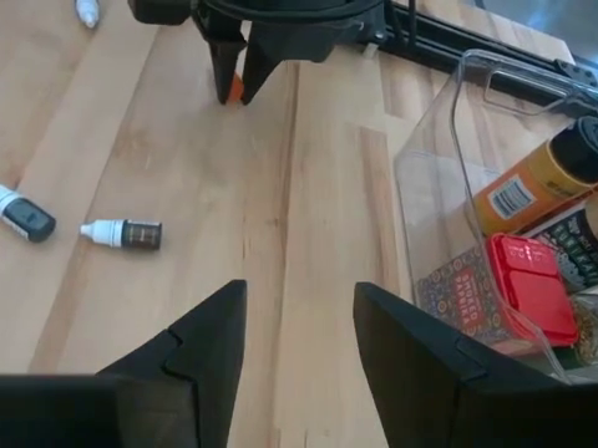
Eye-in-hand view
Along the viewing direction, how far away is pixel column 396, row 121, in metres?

0.413 metres

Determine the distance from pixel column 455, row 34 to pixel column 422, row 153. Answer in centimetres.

24.1 centimetres

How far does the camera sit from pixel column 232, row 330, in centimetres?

8.2 centimetres

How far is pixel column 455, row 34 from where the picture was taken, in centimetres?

50.6 centimetres

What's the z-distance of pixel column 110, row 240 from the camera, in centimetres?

24.3 centimetres

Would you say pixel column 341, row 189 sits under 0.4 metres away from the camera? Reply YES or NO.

YES

